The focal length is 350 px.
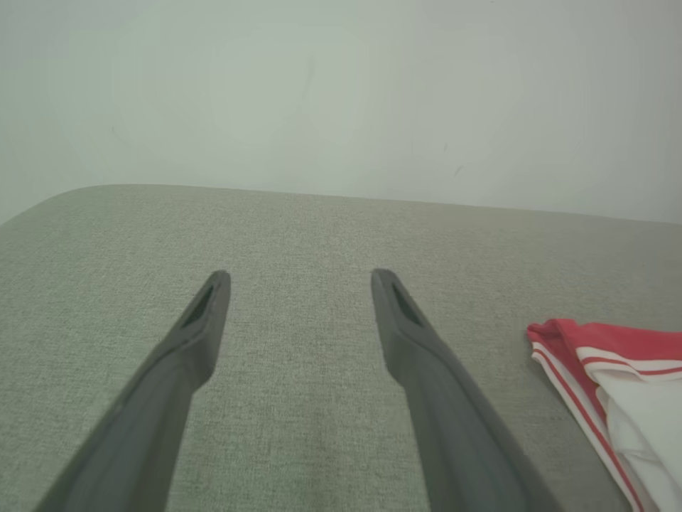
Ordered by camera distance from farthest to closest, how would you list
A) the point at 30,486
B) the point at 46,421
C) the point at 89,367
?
the point at 89,367 → the point at 46,421 → the point at 30,486

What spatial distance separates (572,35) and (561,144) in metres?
0.159

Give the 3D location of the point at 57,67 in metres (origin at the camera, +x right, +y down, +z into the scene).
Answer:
(-0.426, -0.288, 0.469)

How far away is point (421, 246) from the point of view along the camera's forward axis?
0.333m

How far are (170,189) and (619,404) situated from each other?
456 millimetres

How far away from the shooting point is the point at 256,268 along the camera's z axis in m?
0.272

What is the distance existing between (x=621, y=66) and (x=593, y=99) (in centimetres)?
5.4

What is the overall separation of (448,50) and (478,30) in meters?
0.045

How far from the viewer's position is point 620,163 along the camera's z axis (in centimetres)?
64.1

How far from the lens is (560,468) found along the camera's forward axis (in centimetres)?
17.9

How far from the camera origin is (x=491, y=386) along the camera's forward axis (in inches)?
8.30

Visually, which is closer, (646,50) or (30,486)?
(30,486)

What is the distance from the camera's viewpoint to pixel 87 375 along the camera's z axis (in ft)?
0.585

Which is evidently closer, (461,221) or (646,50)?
(461,221)

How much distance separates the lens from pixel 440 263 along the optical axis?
310 millimetres

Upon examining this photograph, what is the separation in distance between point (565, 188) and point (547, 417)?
57.3cm

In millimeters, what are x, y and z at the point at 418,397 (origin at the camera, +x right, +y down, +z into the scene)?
(16, 31, 76)

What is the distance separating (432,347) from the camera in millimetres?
79

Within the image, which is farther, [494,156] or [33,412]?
[494,156]

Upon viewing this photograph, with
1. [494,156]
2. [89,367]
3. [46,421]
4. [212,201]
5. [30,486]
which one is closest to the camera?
[30,486]

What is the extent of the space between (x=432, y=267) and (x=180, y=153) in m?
0.461

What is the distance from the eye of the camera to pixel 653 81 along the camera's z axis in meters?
0.576

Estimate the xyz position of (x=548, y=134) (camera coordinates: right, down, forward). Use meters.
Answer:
(0.334, -0.197, 0.605)
